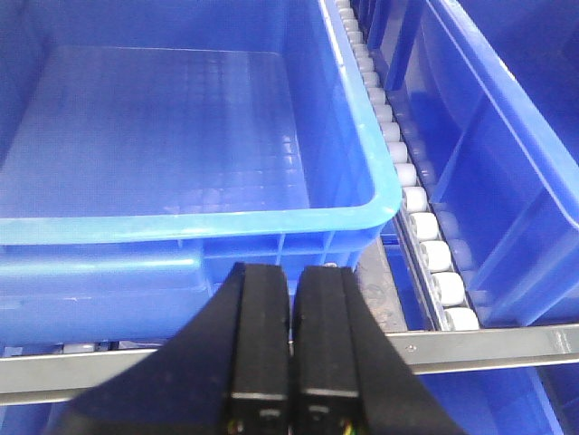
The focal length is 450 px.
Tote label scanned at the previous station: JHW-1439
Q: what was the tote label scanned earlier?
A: JHW-1439
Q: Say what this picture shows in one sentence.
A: A dark two-fingered gripper is over blue plastic bins sitting on a metal rack with a strip of white rollers.
Q: camera to pixel (x=117, y=111) distance pls
Answer in m. Tell me briefly.
A: Maybe 0.516 metres.
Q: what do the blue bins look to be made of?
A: They look like molded plastic.
Q: Range to pixel (x=312, y=165)? Answer in m. Tell me briefly.
A: About 0.425 metres from the camera.
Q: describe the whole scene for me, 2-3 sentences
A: The camera looks down past a dark gripper at blue bins on a metal rack. The bin on the left looks empty, and another blue bin is partly in view on the right. A row of white rollers in a metal track runs between them, with more blue visible below the rack's front rail.
Q: depth from camera for pixel (x=303, y=167)
Answer in m. Tell me briefly.
A: Around 0.470 metres.
Q: From the blue crate near (x=162, y=135), how far is pixel (x=42, y=383)? Answer in m. Tell me briefly.
A: roughly 0.269 metres
